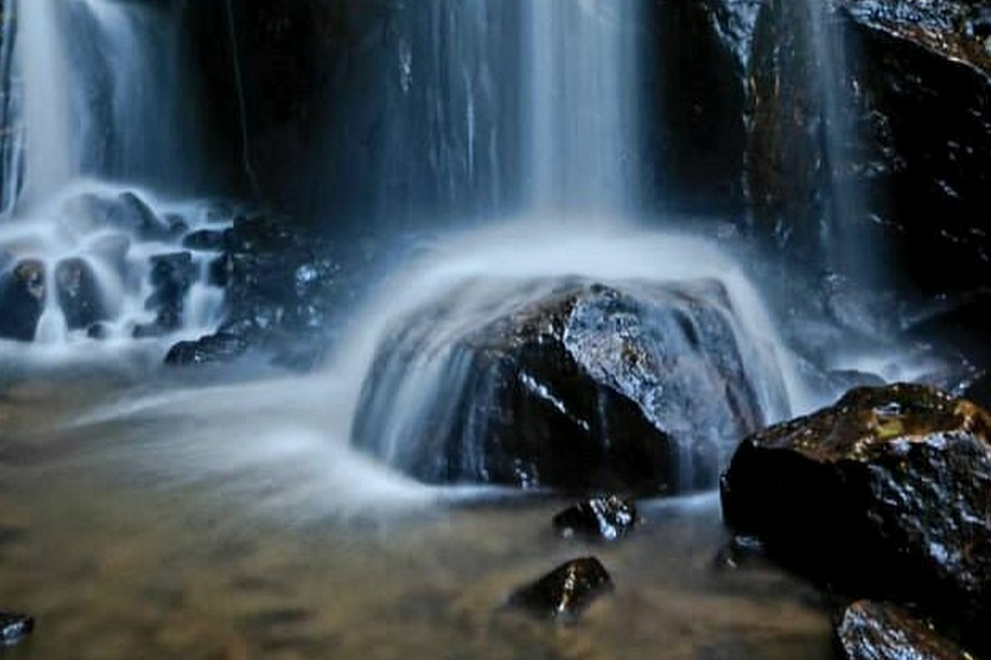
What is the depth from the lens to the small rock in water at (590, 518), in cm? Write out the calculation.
Edge pixels: (551, 519), (640, 519)
Real size across the view ≈ 40.7 cm
Size in pixels = 640 - 551 = 89 px
Focal length ≈ 1200 px
Depth = focal length · real size / size in pixels = 1200 · 40.7 / 89 = 548.8 cm
